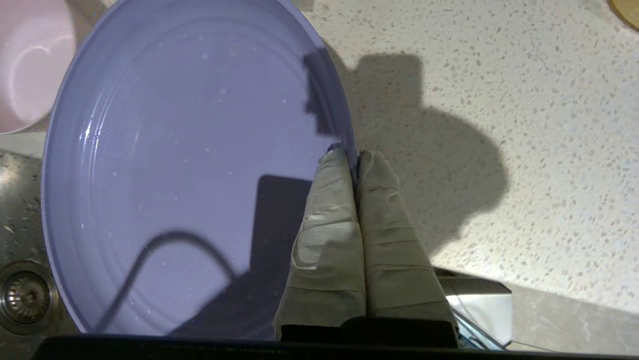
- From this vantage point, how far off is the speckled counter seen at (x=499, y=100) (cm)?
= 24.3
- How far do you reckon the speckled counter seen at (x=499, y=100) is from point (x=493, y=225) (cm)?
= 9.5
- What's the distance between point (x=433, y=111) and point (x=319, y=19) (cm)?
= 11.6
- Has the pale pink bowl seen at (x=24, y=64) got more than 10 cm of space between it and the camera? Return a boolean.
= true
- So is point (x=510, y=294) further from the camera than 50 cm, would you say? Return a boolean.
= false
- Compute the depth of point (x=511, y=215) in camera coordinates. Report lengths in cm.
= 23.8
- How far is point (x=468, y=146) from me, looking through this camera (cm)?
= 24.3
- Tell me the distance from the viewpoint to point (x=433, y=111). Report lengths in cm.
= 24.7
